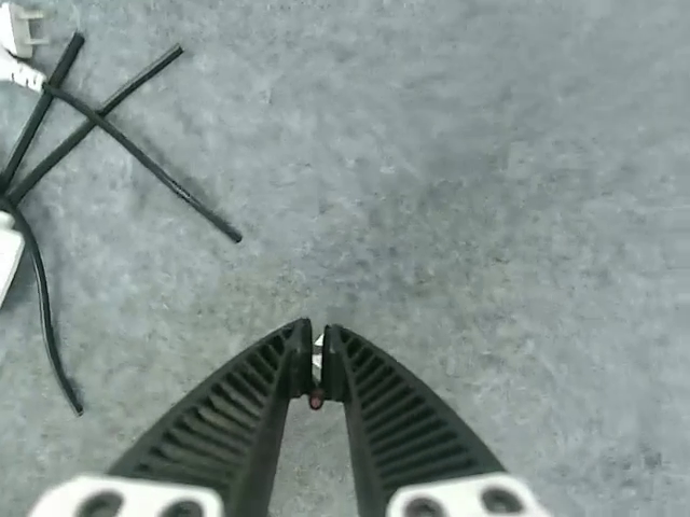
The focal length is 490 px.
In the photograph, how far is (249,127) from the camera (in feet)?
0.910

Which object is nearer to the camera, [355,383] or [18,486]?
[355,383]

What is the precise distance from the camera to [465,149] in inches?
11.54

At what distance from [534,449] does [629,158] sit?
192mm

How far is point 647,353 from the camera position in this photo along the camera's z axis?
314 mm

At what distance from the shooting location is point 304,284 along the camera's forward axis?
0.283 meters

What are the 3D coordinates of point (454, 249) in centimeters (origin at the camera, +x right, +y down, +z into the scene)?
(6.9, -0.3, 29.4)

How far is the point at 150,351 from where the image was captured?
27.4 cm

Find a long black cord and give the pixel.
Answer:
(162, 179)

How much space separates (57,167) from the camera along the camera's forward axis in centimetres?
26.5

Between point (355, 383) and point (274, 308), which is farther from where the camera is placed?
point (274, 308)

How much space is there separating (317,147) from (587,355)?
0.694 feet

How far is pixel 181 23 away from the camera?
27.0cm

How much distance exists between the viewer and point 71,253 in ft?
0.878

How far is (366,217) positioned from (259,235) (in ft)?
0.206

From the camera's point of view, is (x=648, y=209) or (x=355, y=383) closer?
(x=355, y=383)

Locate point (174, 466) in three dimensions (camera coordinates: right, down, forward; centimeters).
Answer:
(-2.7, 3.5, 8.1)

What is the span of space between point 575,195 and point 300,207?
0.558 ft
